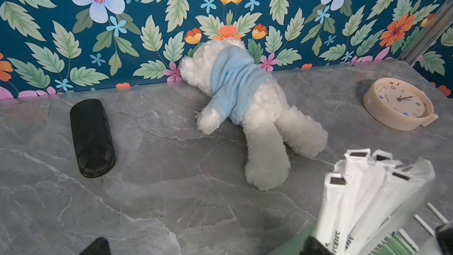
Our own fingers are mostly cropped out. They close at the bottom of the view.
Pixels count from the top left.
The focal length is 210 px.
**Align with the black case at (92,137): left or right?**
left

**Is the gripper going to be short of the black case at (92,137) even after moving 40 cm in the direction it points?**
no

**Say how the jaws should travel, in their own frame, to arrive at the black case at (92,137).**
20.6 cm to the left, then 9.6 cm down, then 26.4 cm forward

